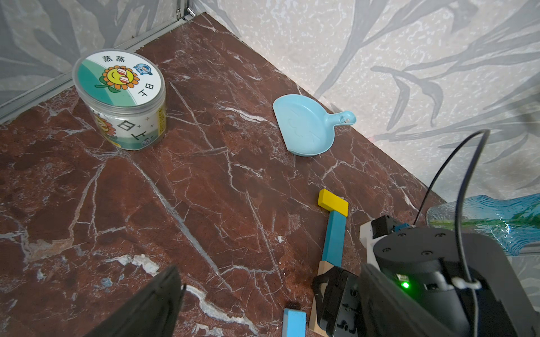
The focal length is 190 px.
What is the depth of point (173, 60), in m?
0.36
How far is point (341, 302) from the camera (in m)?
0.20
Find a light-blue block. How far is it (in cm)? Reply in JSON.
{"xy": [293, 316], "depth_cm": 25.6}
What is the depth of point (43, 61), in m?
0.28
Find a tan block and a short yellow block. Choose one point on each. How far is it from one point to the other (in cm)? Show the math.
Tan block: at (323, 264), depth ≈ 30.8 cm
Short yellow block: at (330, 201), depth ≈ 36.4 cm
Offset across the image ≈ 9.2 cm
Depth offset = 36.4 - 30.8 = 5.6 cm
Straight-line distance = √(offset across the image² + depth offset²) = √(9.2² + 5.6²) = 10.8 cm
